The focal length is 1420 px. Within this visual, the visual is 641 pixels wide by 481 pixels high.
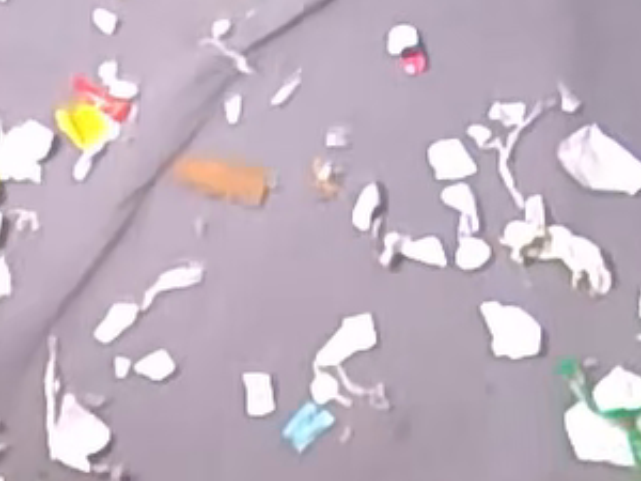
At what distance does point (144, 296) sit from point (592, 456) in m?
0.45

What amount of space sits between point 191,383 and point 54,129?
320 millimetres

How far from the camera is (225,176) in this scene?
1.46 metres

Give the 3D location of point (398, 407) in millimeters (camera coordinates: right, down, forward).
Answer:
(72, 155, 1351)

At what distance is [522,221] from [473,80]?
183 millimetres

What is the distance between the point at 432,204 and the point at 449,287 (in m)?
0.10

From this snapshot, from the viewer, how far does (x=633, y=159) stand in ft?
4.89

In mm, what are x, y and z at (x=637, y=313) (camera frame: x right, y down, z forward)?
(306, 69, 1403)

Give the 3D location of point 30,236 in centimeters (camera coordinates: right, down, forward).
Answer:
(-28.6, -0.4, 139.9)

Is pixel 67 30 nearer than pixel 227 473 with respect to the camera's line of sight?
No

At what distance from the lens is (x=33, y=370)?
1.33 metres

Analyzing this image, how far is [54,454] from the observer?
129.3 cm

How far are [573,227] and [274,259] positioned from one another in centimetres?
30.6

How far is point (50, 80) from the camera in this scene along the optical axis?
59.38 inches

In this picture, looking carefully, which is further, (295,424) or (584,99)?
(584,99)

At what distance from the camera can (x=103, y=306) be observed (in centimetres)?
136.2

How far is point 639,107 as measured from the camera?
1512 mm

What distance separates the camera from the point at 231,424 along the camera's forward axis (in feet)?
4.37

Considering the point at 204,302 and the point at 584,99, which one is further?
the point at 584,99

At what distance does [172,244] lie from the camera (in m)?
1.41

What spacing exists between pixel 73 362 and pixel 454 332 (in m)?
0.36
